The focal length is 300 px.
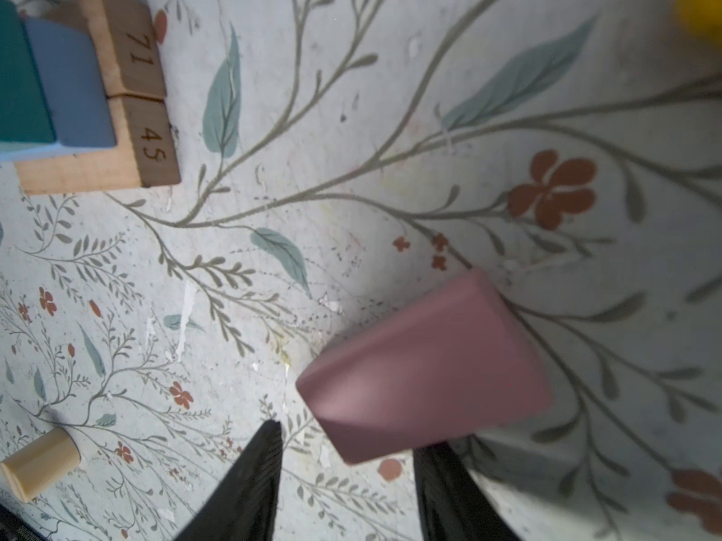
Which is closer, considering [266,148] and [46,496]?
[266,148]

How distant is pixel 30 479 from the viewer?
0.19 meters

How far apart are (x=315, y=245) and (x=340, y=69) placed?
44 millimetres

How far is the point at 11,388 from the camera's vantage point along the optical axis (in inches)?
9.08

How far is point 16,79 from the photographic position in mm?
67

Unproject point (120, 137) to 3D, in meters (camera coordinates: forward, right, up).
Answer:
(0.088, -0.073, 0.038)

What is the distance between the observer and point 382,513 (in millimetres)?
113

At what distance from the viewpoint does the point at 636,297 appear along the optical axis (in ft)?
0.22

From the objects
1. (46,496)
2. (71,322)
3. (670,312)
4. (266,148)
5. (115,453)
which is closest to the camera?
(670,312)

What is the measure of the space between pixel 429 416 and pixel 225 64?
106 millimetres

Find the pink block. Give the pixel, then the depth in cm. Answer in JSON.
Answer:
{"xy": [423, 370], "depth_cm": 7.4}

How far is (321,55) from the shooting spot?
75mm

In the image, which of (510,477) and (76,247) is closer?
(510,477)

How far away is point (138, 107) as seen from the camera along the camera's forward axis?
0.09 meters

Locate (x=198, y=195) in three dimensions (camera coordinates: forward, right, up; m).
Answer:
(0.103, -0.057, 0.024)

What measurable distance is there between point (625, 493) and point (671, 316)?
0.04 m

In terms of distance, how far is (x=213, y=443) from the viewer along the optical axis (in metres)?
0.14

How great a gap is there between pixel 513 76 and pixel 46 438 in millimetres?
323
